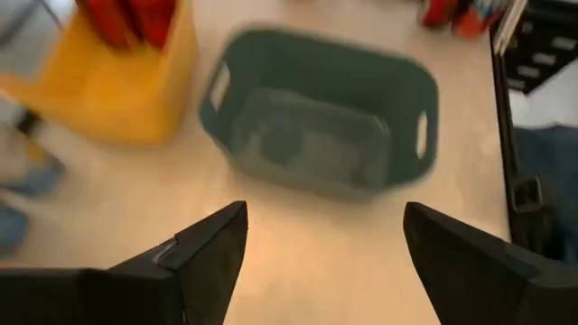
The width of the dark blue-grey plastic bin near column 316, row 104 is 28 centimetres.
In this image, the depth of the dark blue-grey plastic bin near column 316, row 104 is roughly 48 centimetres.
